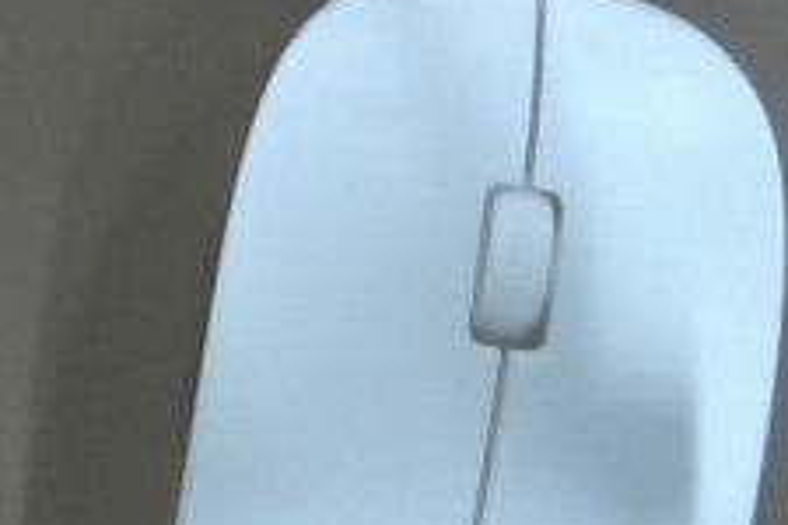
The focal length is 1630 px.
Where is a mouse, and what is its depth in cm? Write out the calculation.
Position in the image: (481, 411)
Endpoints: (192, 401), (756, 493)
Apparent span = sqrt((756 - 192)^2 + (493 - 401)^2) = 571 px
Real span: about 5.9 cm
Distance = focal length * real span / apparent span = 1630 * 5.9 / 571 = 16.8 cm
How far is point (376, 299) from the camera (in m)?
0.161
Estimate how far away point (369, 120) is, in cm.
16.2
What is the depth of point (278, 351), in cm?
16.1
